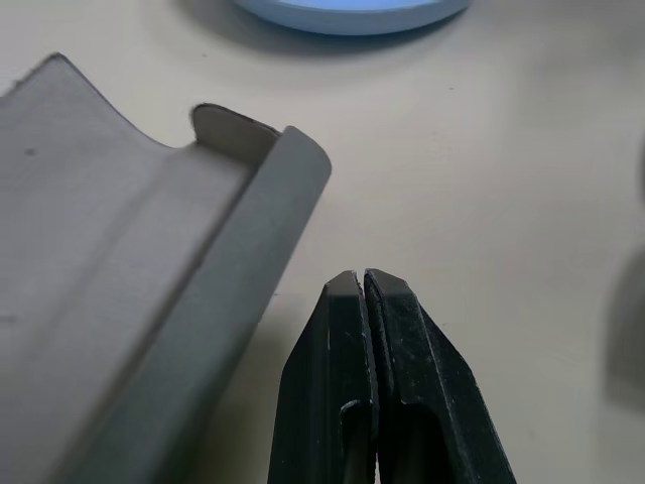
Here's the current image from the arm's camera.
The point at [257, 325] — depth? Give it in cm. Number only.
11.7
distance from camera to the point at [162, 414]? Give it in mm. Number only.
82
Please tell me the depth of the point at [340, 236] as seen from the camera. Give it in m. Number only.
0.139
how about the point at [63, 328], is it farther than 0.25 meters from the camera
no
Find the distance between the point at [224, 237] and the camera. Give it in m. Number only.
0.107
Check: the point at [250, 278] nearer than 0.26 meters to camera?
yes
